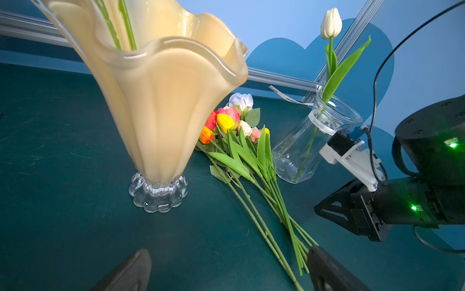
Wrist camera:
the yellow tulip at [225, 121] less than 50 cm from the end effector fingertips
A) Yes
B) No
A
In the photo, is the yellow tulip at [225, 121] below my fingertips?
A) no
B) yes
A
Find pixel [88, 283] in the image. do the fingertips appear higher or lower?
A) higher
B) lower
A
